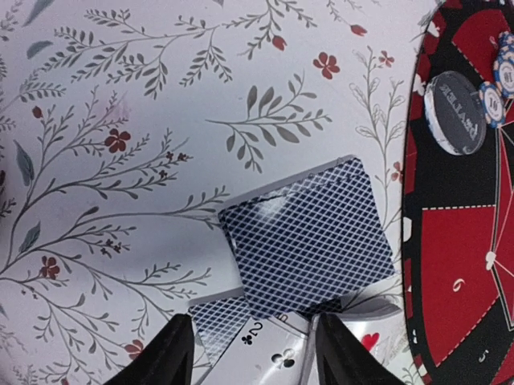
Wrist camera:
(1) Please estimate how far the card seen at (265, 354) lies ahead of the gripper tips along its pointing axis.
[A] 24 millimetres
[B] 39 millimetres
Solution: A
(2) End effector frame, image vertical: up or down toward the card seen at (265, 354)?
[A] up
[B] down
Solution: B
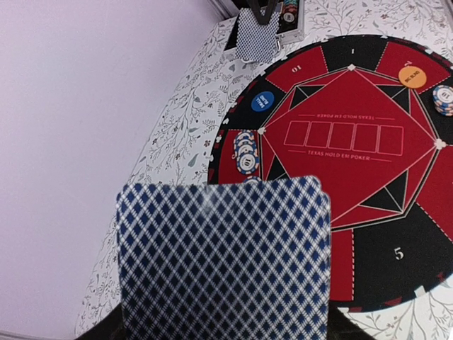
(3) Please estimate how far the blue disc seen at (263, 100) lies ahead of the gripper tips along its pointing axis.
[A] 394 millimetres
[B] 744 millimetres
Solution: A
